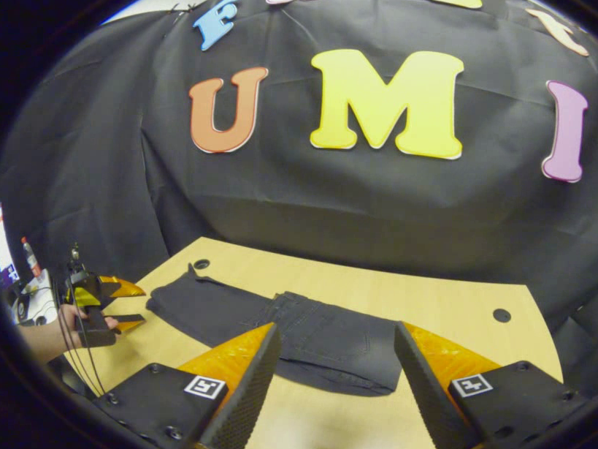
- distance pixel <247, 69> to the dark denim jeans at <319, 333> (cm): 72.1
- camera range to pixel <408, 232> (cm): 54.4
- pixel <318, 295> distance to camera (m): 0.549
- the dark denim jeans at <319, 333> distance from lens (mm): 402
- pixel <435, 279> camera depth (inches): 22.0
